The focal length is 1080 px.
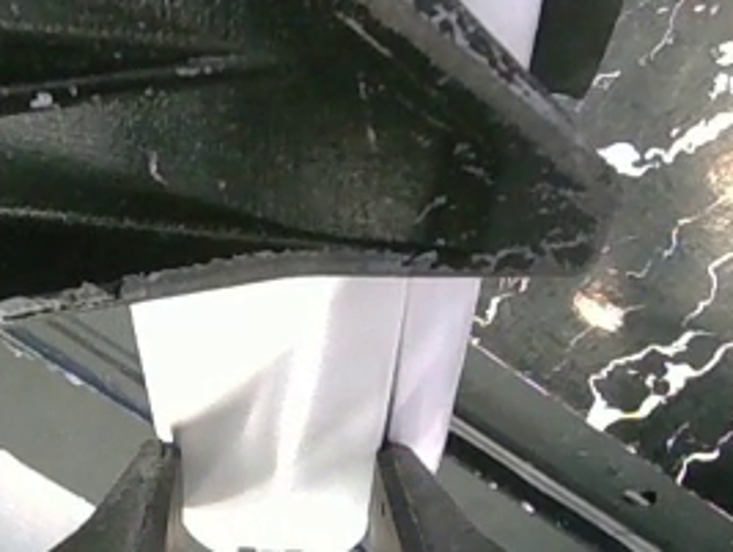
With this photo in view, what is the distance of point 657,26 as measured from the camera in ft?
0.941

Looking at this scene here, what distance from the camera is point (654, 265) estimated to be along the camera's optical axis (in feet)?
1.073

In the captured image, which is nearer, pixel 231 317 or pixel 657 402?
pixel 231 317

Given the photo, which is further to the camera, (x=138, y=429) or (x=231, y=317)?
(x=138, y=429)

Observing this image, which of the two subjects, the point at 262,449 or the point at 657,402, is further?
the point at 657,402

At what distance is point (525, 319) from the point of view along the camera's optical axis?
13.60 inches

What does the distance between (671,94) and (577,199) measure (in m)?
0.215

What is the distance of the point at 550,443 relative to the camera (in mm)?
377

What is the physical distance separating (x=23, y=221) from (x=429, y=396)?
0.065 metres

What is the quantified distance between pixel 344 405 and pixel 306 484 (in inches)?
0.59

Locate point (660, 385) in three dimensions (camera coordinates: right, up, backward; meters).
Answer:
(0.094, -0.036, -0.352)

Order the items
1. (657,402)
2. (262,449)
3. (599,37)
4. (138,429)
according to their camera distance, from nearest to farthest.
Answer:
(599,37) < (262,449) < (657,402) < (138,429)

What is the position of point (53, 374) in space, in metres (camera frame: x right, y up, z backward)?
(-0.114, -0.036, -0.383)

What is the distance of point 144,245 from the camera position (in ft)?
0.319

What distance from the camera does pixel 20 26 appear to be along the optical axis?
8.1cm

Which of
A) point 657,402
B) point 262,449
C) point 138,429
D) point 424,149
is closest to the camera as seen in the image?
point 424,149

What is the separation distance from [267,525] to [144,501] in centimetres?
3.6

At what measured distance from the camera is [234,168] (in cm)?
9.3

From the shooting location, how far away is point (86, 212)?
0.097 m

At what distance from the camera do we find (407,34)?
0.080 meters

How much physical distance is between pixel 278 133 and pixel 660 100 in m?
0.228

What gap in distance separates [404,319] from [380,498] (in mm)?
22

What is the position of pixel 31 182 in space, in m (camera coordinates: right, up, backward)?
(-0.030, 0.008, -0.095)
